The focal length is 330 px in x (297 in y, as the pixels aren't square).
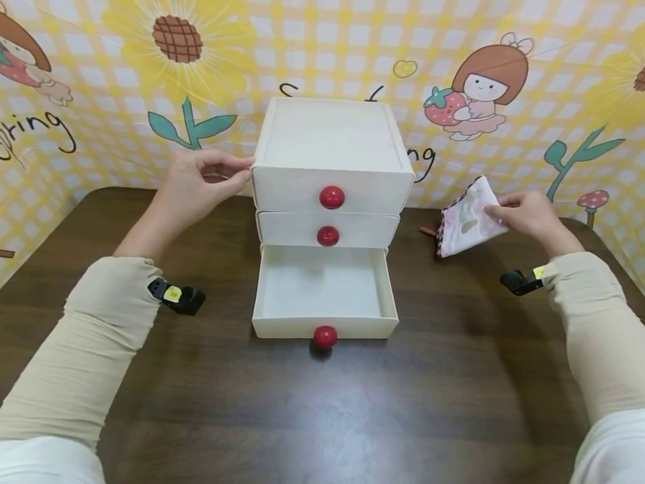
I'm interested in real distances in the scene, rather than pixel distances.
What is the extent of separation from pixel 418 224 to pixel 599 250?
1.114 ft

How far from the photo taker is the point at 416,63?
43.8 centimetres

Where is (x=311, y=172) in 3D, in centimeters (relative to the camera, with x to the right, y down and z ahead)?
(-1.2, -8.7, 36.8)

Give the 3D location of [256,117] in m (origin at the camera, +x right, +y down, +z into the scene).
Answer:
(-0.103, -0.217, 0.515)

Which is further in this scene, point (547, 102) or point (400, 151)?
point (547, 102)

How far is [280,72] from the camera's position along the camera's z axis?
45.7 cm

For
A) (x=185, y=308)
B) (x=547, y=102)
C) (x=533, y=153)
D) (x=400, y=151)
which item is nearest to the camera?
(x=185, y=308)

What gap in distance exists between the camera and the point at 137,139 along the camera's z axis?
1.746 feet

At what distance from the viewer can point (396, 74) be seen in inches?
17.81

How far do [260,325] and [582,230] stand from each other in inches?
25.62

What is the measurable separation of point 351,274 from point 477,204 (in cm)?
23.5

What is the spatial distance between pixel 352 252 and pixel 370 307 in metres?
0.12

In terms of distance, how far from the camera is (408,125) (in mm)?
526

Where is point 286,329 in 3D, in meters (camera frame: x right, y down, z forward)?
(-0.045, 0.123, 0.414)

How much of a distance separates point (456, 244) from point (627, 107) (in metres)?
0.32

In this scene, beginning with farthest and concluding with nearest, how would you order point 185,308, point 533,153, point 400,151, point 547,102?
point 533,153 > point 547,102 > point 400,151 > point 185,308

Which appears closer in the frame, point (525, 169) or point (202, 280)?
point (202, 280)

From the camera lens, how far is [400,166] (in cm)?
37.9

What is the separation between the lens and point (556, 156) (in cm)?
53.3

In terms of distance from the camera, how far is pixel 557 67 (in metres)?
0.41

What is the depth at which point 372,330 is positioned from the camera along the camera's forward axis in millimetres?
423

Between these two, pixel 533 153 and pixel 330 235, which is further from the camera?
pixel 533 153

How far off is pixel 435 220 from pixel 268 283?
0.35m
